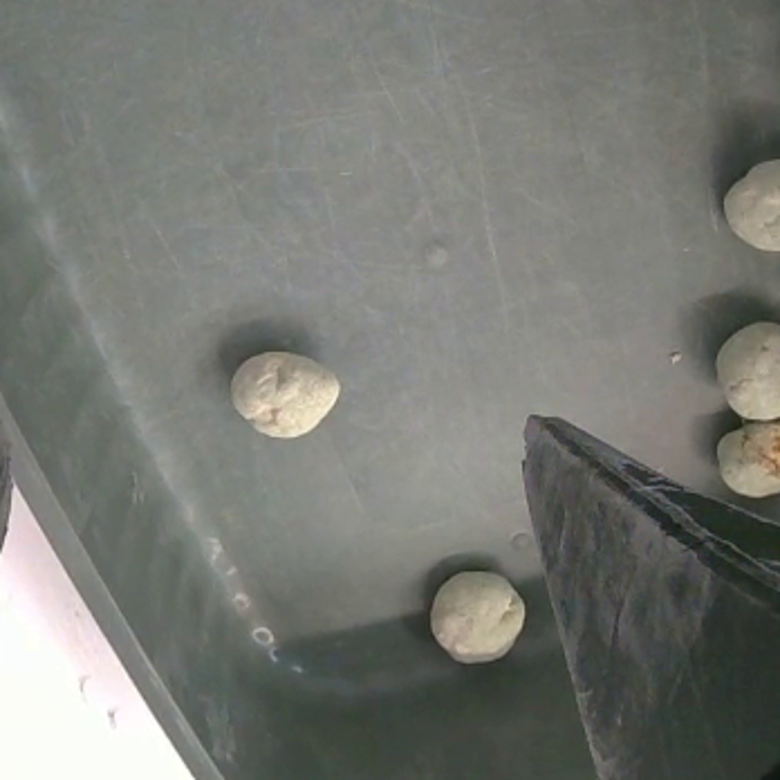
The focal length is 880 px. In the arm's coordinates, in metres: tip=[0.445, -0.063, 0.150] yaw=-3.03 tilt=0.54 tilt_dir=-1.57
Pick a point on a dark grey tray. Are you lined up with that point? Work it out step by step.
Dark grey tray: pixel (48, 353)
Going straight down, the gripper lands at: (244, 249)
Gap right in the picture: about -0.058 m
Gap up in the picture: about -0.024 m
Picture right, in the arm's axes = (cos(yaw), sin(yaw)) = (cos(-3.03), sin(-3.03)) = (-0.994, -0.111)
Picture up, in the arm's axes = (-sin(yaw), cos(yaw)) = (0.111, -0.994)
Move = gap right * picture right + gap up * picture up = -0.058 * (-0.994, -0.111) + (-0.024) * (0.111, -0.994) = (0.055, 0.030) m
Goal = tip + move = (0.445, -0.063) + (0.055, 0.030) = (0.500, -0.033) m
Length of the move = sqrt(0.055^2 + 0.030^2) = 0.063 m
Lined up (within 0.02 m)? 0.063 >= 0.02, so no
